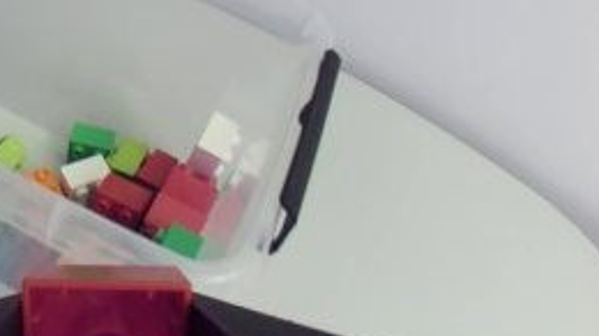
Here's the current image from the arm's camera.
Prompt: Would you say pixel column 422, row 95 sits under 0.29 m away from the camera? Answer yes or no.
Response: No

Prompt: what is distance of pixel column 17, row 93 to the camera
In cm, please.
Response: Roughly 35.9 cm

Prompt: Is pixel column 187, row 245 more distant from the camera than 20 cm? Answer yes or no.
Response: Yes

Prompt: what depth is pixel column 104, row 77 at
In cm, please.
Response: Roughly 33.5 cm

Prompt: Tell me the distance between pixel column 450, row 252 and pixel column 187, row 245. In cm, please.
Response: Roughly 29.7 cm

